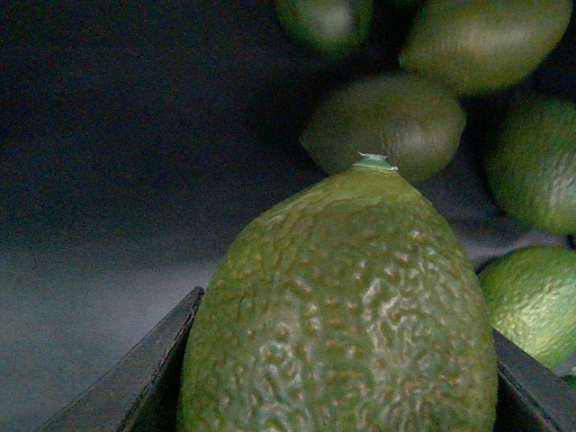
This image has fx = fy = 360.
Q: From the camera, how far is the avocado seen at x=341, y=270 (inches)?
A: 2.3 in
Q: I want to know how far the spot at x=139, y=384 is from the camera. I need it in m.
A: 0.063 m
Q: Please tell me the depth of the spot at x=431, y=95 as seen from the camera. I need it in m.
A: 0.187 m
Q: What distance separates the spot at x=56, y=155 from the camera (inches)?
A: 9.4 in
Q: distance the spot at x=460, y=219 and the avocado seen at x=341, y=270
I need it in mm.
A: 196 mm
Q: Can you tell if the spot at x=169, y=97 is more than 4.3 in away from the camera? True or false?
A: true
